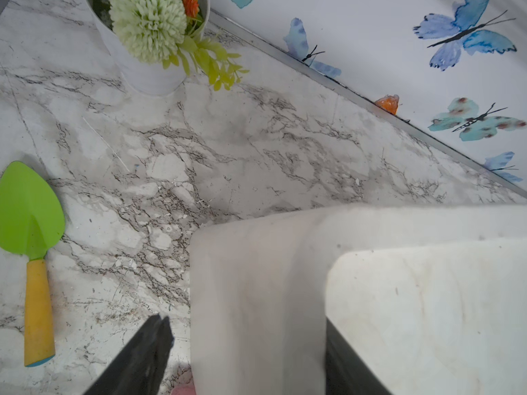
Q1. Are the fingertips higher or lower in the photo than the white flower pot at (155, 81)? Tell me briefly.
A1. In the photo, the fingertips appear lower than the white flower pot at (155, 81).

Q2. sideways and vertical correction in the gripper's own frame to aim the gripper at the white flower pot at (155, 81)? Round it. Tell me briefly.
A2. Move 10 centimeters to the left and 8 centimeters up.

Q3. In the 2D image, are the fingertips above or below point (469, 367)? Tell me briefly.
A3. In the 2D image, the fingertips are above point (469, 367).

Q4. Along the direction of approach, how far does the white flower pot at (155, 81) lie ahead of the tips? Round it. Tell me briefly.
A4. I'd say 26 centimeters.

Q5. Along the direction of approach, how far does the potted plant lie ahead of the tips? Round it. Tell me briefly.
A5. I'd say 17 centimeters.

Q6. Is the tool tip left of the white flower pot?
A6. no

